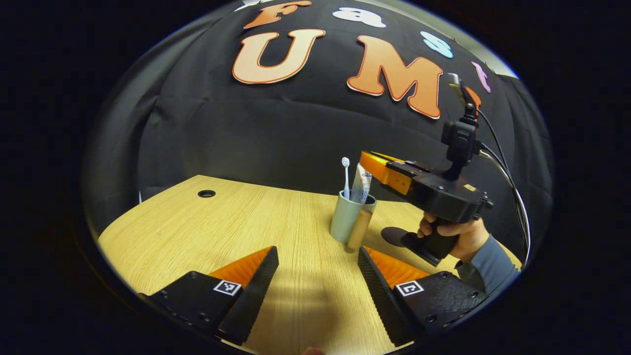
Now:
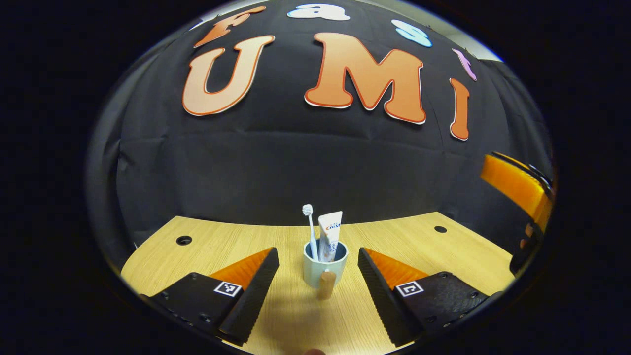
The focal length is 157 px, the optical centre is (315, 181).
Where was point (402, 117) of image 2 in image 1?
[421, 110]
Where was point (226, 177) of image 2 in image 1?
[264, 138]
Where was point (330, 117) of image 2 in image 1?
[364, 100]
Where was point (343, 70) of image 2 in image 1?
[379, 67]
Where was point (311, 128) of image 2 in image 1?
[348, 107]
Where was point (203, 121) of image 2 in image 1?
[252, 88]
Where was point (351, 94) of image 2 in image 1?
[383, 86]
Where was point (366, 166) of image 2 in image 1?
[387, 146]
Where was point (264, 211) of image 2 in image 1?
[293, 174]
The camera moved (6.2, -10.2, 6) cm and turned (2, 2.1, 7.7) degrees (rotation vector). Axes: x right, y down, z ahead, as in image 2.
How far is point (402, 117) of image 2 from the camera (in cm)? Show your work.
Match in image 1: (421, 110)
Lens distortion: too large to triangulate
Depth ≈ 37.5 cm
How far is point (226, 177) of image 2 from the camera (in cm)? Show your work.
Match in image 1: (264, 138)
Lens distortion: too large to triangulate
Depth ≈ 41.5 cm
